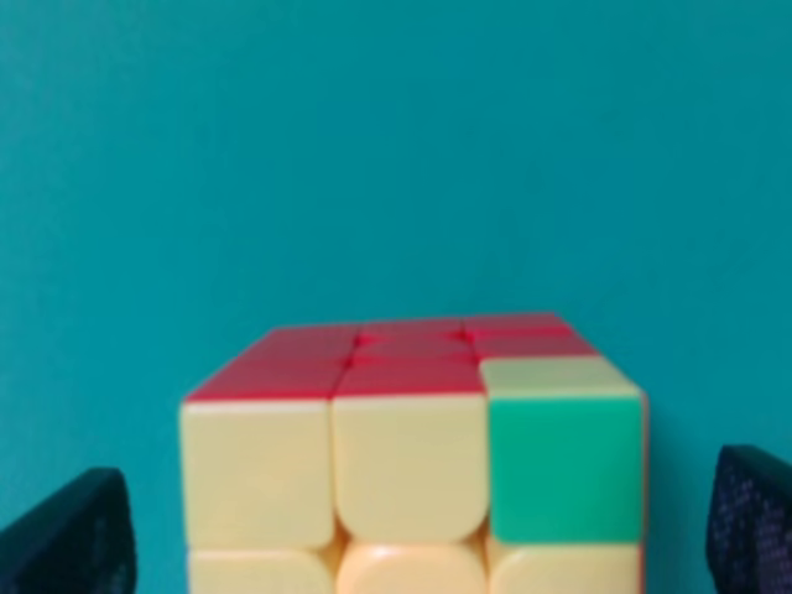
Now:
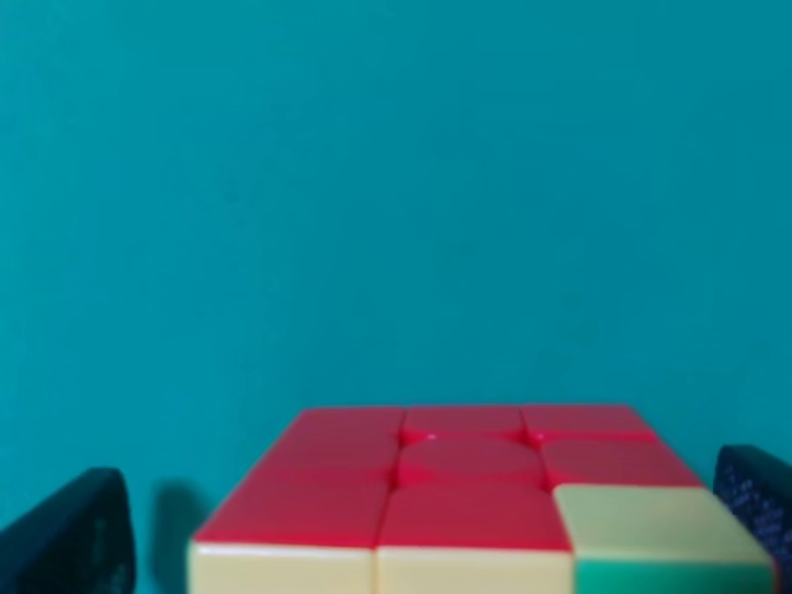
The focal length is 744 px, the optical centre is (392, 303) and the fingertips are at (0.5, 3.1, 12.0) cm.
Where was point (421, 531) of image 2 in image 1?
[368, 389]
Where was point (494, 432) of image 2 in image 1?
[437, 334]
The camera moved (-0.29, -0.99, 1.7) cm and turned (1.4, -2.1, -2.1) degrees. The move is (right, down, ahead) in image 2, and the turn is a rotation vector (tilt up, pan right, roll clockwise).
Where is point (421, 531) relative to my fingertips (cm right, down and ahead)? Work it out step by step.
Match in image 1: (368, 389)
Lens distortion: small
With the camera's turn undone = (368, 389) rotated by (-1.4, 2.1, 2.1) degrees = (392, 407)
Disparity in y = 407 - 531 = -124 px
Pixels from centre = 407 - 303 = 104 px
Depth = (focal length * move down - pixels from centre * move ahead) / disparity = (744 * (-0.99) - 104 * 1.7) / (-124) = (-736.56 - 176.8) / (-124) = -913.36 / (-124) = 7.4 cm
Right of the camera = (x - centre x) * depth / focal length = (421 - 392) * 7.4 / 744 = 0.3 cm
Down from the camera = (y - centre y) * depth / focal length = (531 - 303) * 7.4 / 744 = 2.3 cm
From the fingertips = (right, down, depth) - fingertips = (0.3, 2.3, 7.4) - (0.5, 3.1, 12.0) = (-0.2, -0.8, -4.6) cm
Between the fingers? no
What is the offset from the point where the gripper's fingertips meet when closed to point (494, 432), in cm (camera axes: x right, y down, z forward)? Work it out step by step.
Match in image 1: (437, 334)
Lens distortion: small
With the camera's turn undone = (437, 334) rotated by (-1.4, 2.1, 2.1) degrees = (463, 354)
Disparity in y = 354 - 432 = -78 px
Pixels from centre = 354 - 303 = 51 px
Depth = (focal length * move down - pixels from centre * move ahead) / disparity = (744 * (-0.99) - 51 * 1.7) / (-78) = (-736.56 - 86.7) / (-78) = -823.26 / (-78) = 10.6 cm
Right of the camera = (x - centre x) * depth / focal length = (494 - 392) * 10.6 / 744 = 1.5 cm
Down from the camera = (y - centre y) * depth / focal length = (432 - 303) * 10.6 / 744 = 1.8 cm
From the fingertips = (right, down, depth) - fingertips = (1.5, 1.8, 10.6) - (0.5, 3.1, 12.0) = (1.0, -1.3, -1.4) cm
Between the fingers? maybe
